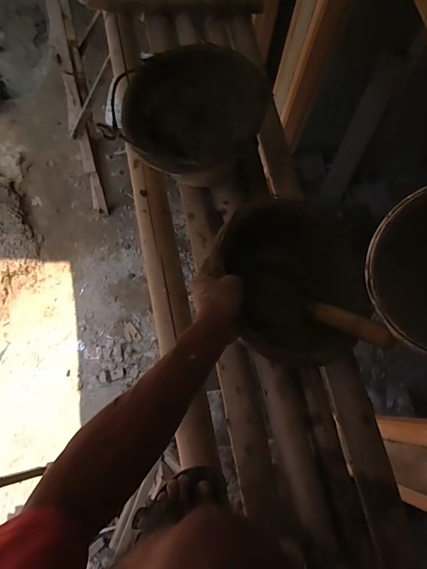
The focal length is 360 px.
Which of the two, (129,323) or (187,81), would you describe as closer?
(187,81)

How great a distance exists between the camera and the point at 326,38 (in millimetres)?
1294

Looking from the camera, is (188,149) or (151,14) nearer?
(188,149)

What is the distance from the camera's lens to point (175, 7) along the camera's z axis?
0.891 metres

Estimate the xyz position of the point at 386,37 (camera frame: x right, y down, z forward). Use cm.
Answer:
(104.8, -149.5, 218.8)

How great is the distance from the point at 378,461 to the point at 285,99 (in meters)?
1.406

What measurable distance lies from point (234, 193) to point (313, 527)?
0.598m

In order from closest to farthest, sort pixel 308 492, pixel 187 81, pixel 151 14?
pixel 308 492, pixel 187 81, pixel 151 14

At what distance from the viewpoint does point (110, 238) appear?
2.848 meters

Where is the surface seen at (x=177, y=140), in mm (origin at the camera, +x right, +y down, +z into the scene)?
(-69, -271, 683)

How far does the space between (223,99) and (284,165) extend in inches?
7.73

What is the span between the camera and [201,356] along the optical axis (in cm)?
40.9

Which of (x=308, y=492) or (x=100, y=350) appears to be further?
(x=100, y=350)

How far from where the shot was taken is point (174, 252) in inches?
28.15

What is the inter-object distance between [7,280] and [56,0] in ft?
5.747

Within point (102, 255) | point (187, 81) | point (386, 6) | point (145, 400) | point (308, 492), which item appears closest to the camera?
point (145, 400)

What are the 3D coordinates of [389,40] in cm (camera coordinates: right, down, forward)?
(106.4, -148.1, 218.9)

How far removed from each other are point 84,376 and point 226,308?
2.355 metres

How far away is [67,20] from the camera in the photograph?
6.376 feet

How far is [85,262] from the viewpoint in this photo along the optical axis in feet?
9.069

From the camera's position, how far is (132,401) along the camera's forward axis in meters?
0.366

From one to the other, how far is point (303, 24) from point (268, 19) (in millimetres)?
534

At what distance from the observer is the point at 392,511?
0.603 metres
